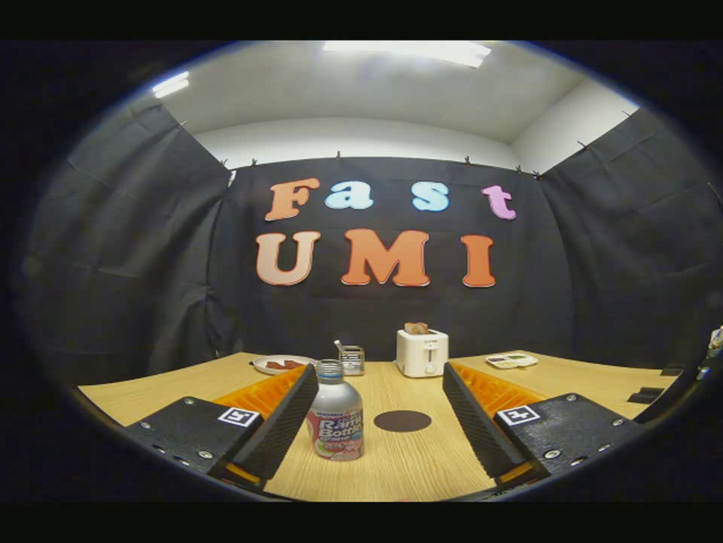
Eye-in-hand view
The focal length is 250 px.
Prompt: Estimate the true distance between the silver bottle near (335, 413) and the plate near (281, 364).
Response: About 60.5 cm

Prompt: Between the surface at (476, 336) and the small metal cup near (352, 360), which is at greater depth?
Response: The surface at (476, 336)

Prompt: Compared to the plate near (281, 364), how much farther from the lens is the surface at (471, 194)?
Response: About 25.7 cm

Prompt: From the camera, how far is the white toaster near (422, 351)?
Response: About 61.2 cm

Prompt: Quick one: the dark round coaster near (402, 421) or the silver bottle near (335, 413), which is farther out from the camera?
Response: The dark round coaster

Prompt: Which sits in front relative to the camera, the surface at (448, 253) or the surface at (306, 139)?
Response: The surface at (448, 253)

